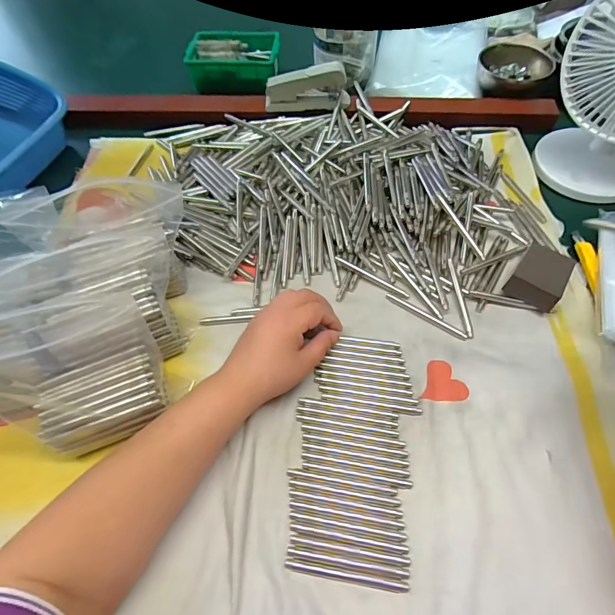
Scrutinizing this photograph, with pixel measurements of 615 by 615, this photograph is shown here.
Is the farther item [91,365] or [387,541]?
[91,365]

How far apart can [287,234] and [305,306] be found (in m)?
0.147

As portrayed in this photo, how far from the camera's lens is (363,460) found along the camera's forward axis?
0.344 meters

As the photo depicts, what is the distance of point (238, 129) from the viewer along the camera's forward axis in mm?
601

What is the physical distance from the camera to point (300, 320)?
1.149ft

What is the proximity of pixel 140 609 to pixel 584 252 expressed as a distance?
1.811 ft

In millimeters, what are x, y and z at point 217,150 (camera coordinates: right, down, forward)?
(-131, -227, 566)

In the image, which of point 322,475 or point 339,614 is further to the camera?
point 322,475

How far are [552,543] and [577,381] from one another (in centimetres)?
14.6

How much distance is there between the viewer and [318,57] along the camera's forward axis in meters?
0.620

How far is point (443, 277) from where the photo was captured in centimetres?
44.3

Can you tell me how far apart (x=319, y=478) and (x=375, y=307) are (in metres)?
0.188

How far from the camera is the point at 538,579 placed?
290mm

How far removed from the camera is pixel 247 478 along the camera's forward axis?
33.3cm

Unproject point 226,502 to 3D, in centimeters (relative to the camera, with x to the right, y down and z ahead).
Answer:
(-6.8, 16.4, 32.8)

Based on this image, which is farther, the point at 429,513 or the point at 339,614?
the point at 429,513

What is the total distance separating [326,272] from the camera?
1.498ft

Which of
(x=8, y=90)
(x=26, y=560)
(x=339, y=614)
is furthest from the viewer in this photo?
(x=8, y=90)

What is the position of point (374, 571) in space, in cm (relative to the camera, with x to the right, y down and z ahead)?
(5.1, 20.2, 29.8)

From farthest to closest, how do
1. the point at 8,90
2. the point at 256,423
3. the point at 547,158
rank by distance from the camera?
the point at 8,90 > the point at 547,158 > the point at 256,423

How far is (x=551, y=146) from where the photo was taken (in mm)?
547

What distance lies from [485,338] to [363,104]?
399 mm

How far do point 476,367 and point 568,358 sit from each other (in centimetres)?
9.0
